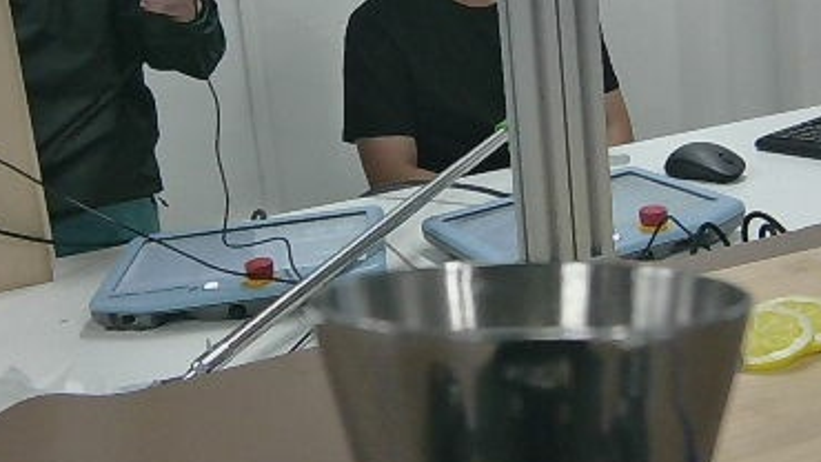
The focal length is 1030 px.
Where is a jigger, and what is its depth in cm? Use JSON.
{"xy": [531, 405], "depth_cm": 10.0}
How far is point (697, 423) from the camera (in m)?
0.107
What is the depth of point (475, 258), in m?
1.038
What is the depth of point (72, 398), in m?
0.630
